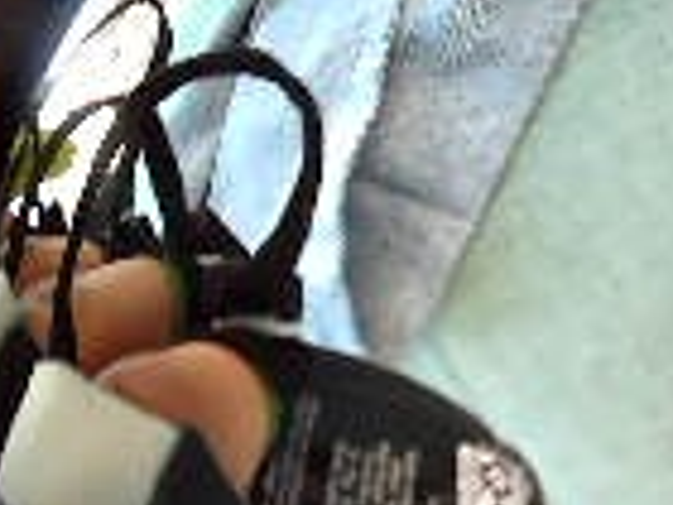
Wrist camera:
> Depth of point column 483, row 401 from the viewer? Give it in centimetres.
about 15.9 cm
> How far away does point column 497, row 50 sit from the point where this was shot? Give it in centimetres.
about 13.1 cm
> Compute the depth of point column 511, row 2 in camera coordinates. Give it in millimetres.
about 123 mm
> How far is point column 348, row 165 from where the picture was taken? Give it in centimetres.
about 14.4 cm
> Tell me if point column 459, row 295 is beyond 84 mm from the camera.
yes
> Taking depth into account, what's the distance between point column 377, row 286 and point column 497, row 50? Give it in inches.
about 4.1 in
